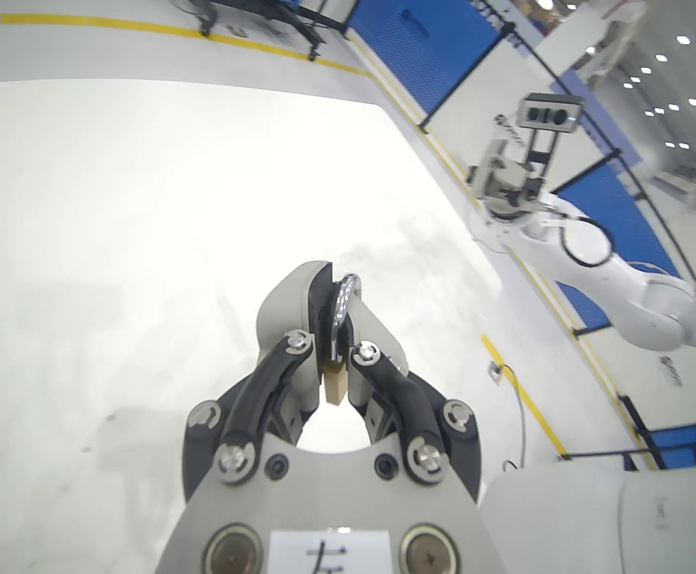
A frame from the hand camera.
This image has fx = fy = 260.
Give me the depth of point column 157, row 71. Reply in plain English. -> From where the picture was taken, point column 157, row 71 is about 1193 millimeters away.
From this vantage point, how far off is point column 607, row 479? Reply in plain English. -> The camera's distance to point column 607, row 479 comes out to 293 millimeters.
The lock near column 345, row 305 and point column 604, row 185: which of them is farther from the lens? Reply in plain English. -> Checking the lock near column 345, row 305 against point column 604, row 185, the farther from the camera turns out to be point column 604, row 185.
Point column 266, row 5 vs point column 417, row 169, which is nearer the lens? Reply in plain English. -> Of point column 417, row 169 and point column 266, row 5, the one nearer the lens is point column 417, row 169.
